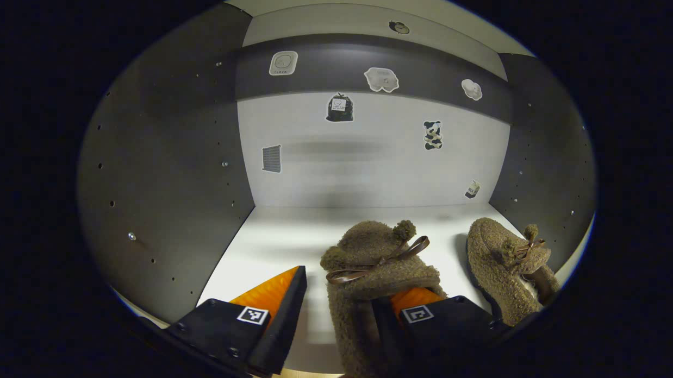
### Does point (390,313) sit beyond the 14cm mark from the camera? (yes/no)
No.

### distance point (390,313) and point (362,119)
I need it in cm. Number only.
25.3

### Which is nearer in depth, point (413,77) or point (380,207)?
point (413,77)

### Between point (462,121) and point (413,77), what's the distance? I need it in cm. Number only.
11.8

